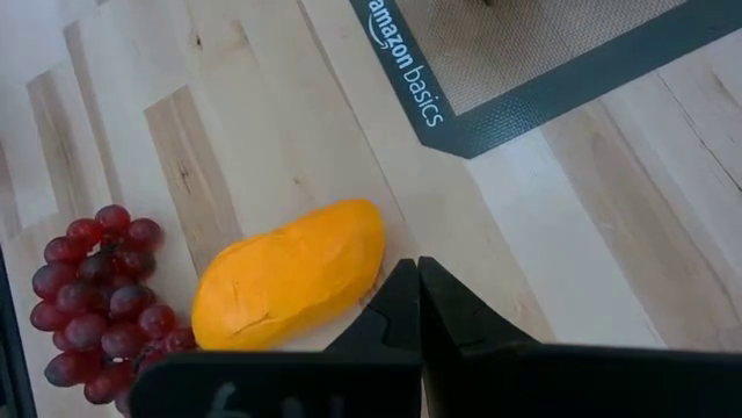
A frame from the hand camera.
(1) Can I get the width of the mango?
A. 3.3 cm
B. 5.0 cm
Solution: B.
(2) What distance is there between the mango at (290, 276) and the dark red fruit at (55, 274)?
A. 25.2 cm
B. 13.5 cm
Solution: B.
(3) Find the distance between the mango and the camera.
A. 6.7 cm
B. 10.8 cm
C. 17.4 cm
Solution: C.
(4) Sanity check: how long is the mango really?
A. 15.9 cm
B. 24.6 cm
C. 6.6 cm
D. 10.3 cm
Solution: D.
